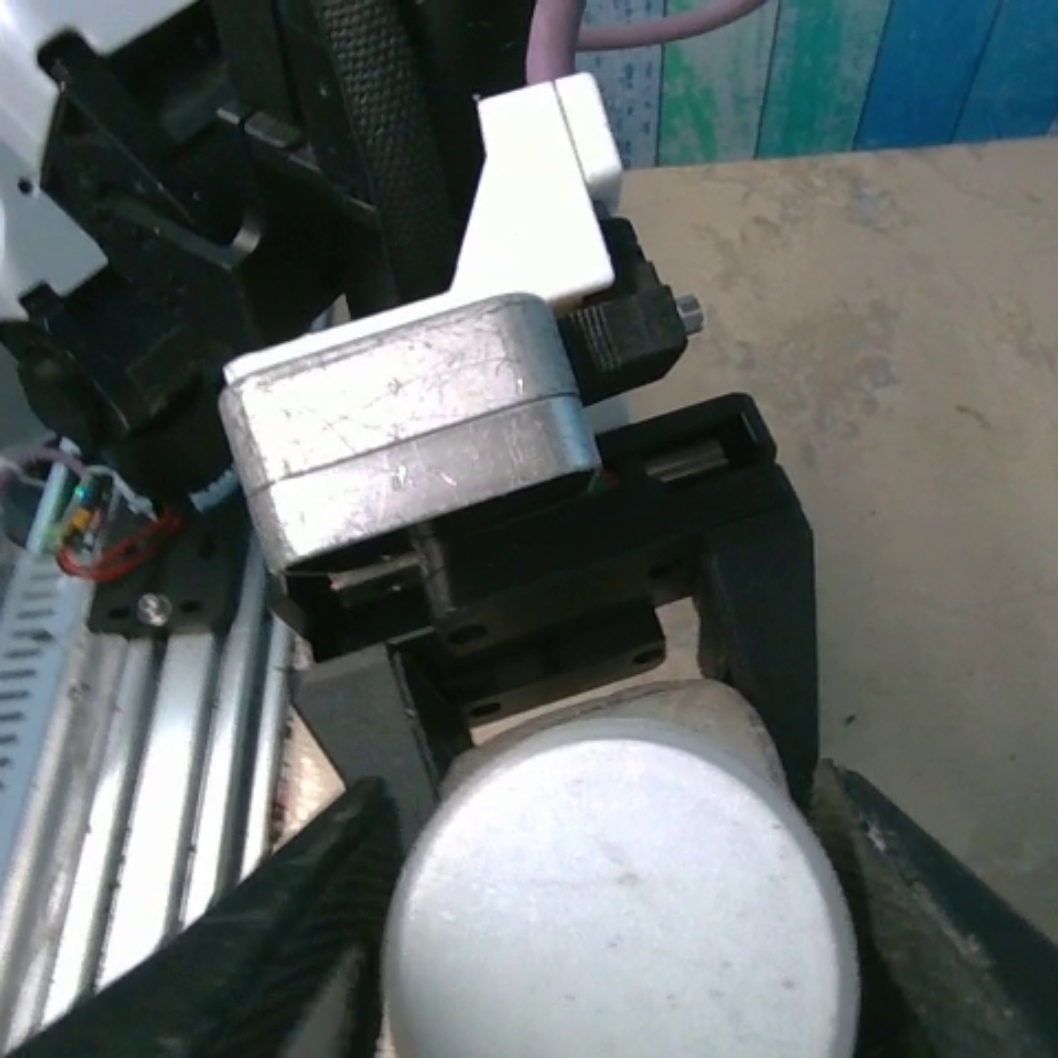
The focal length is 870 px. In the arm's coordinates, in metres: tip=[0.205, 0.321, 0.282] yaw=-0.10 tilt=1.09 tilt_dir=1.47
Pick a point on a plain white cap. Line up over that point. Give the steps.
Plain white cap: pixel (616, 893)
Spot straight below the gripper: (606, 818)
Gap right in the picture ≈ 0.000 m
Gap up in the picture ≈ -0.012 m
Picture right, in the arm's axes = (cos(yaw), sin(yaw)) = (cos(-0.10), sin(-0.10)) = (0.995, -0.100)
Picture up, in the arm's axes = (-sin(yaw), cos(yaw)) = (0.100, 0.995)
Move = gap right * picture right + gap up * picture up = 0.000 * (0.995, -0.100) + (-0.012) * (0.100, 0.995) = (-0.001, -0.012) m
New position = tip + move = (0.205, 0.321) + (-0.001, -0.012) = (0.204, 0.309) m
Length of the move = sqrt((-0.001)^2 + (-0.012)^2) = 0.012 m
Lined up to begin with (within 0.02 m)? 0.012 < 0.02, so yes
